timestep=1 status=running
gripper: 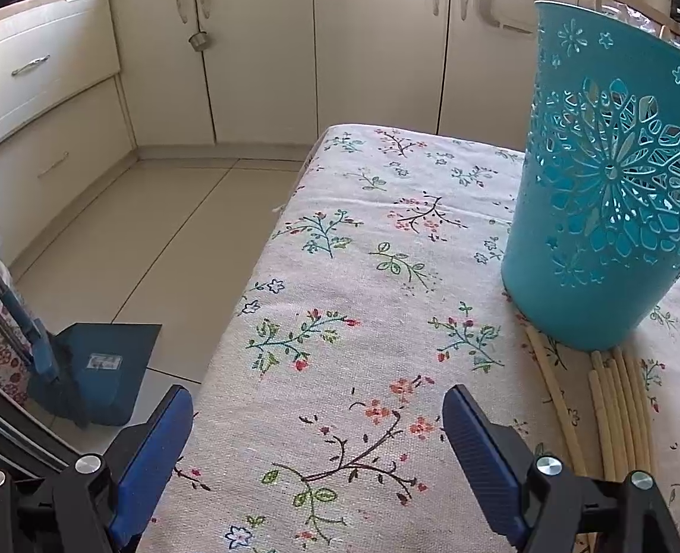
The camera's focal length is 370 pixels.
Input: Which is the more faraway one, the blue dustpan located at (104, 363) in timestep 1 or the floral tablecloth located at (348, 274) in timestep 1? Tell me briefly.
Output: The blue dustpan is deeper.
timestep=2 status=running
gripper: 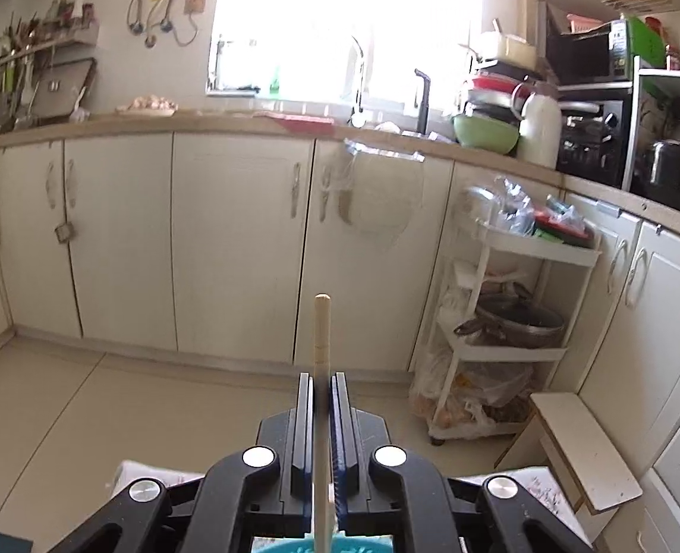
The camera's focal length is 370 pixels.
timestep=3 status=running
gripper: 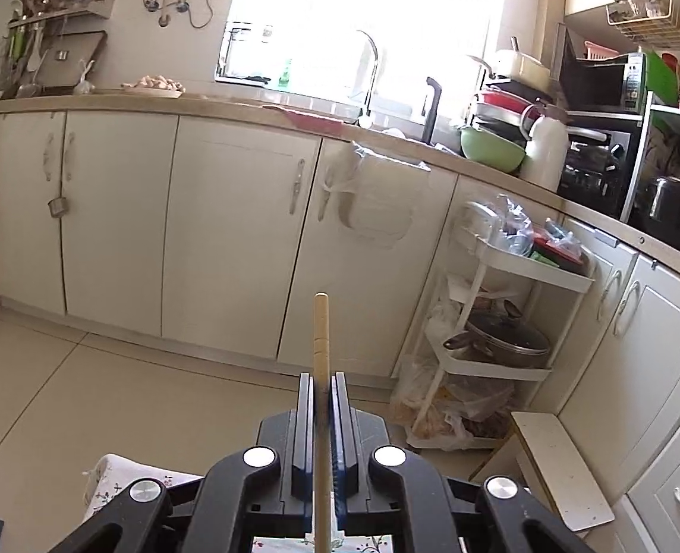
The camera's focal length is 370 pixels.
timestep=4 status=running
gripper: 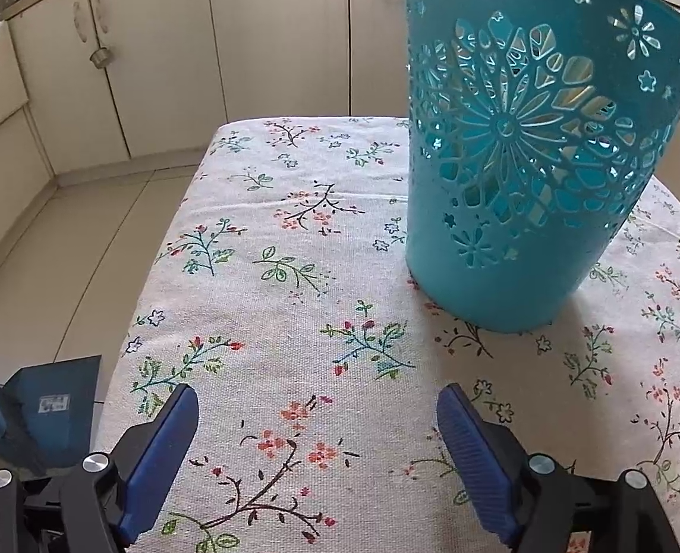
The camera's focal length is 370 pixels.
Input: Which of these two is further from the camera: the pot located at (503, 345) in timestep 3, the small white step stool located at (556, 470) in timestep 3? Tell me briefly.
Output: The pot, it's more distant.
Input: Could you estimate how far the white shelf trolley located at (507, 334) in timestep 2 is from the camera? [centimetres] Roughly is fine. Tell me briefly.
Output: Around 83 cm.
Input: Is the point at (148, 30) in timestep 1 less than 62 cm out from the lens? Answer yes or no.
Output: no
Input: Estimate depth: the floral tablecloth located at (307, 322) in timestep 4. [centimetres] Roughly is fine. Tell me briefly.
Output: Approximately 17 cm.
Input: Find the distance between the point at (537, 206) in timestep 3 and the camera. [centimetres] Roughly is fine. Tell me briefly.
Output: Its depth is about 97 cm.
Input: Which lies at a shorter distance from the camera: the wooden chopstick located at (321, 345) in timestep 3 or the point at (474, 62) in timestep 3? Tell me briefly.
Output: The wooden chopstick located at (321, 345) in timestep 3, it seems.
